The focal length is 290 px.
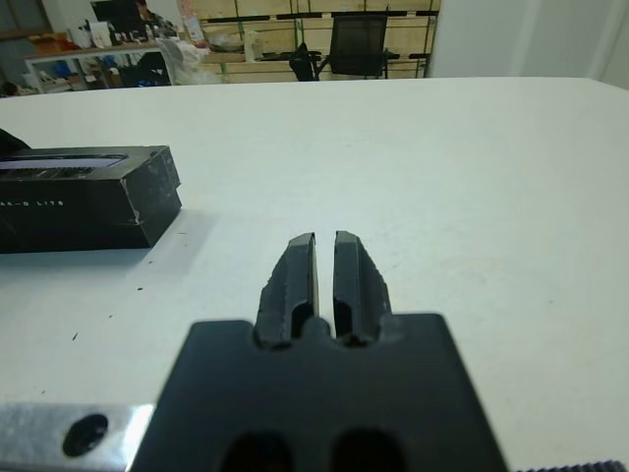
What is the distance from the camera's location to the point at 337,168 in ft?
0.83

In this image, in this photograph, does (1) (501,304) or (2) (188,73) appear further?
(2) (188,73)

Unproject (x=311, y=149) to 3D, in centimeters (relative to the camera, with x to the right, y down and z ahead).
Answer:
(-1.4, -10.3, 29.1)

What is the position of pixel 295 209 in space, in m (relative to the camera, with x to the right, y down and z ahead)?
(-0.020, -0.029, 0.199)

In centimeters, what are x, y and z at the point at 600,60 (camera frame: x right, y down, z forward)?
(200.3, -140.0, 202.6)

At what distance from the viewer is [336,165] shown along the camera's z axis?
25.8 cm

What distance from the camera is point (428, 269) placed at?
0.15 metres

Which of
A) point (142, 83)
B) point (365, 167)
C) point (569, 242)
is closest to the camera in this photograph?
point (569, 242)

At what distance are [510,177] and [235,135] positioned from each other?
281mm

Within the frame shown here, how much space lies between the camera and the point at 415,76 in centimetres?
241.4

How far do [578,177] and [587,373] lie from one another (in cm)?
19.3

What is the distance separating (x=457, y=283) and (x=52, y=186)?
0.672ft

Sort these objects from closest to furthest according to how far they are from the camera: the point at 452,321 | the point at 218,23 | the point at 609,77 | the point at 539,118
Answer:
the point at 452,321
the point at 539,118
the point at 609,77
the point at 218,23

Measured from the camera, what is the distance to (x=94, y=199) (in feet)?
0.48

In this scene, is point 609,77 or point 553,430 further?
point 609,77

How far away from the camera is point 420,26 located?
7.292ft

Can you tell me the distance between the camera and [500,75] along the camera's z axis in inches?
87.54

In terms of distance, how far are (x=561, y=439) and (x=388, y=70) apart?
284.7cm

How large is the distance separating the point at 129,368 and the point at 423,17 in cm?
288.6

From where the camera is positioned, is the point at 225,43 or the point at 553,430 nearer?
the point at 553,430

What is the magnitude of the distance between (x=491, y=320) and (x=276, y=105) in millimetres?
436

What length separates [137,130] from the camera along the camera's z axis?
36.4 centimetres

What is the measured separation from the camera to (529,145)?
0.930 feet
